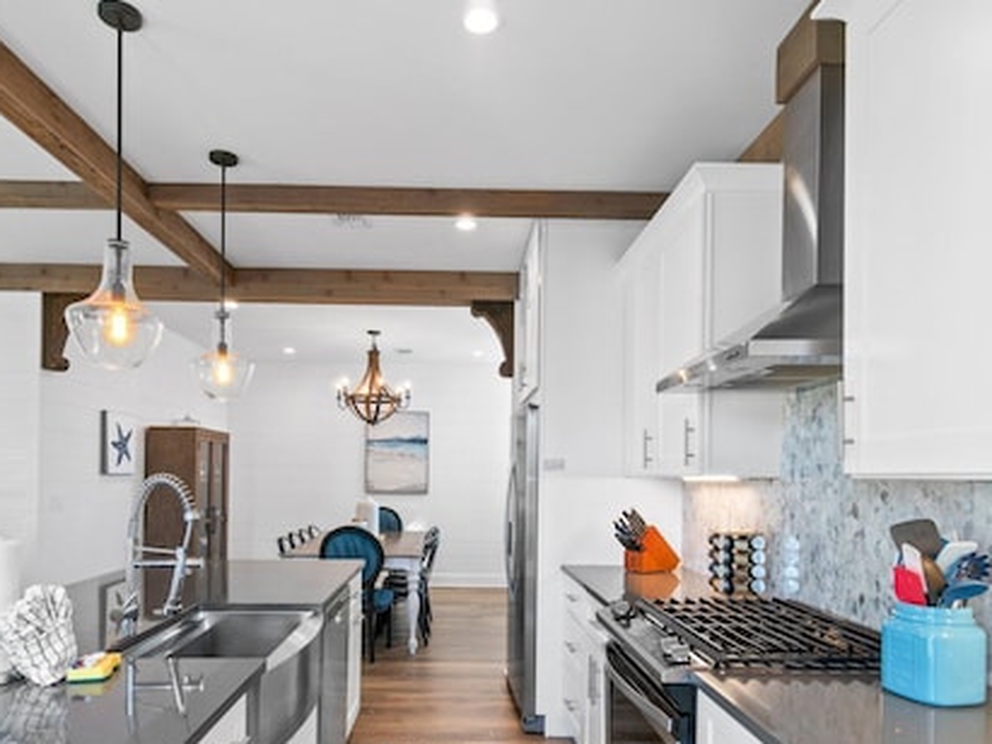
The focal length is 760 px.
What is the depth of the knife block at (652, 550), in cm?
355.1
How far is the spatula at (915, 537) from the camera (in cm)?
170.9
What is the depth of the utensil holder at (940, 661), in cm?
152.3
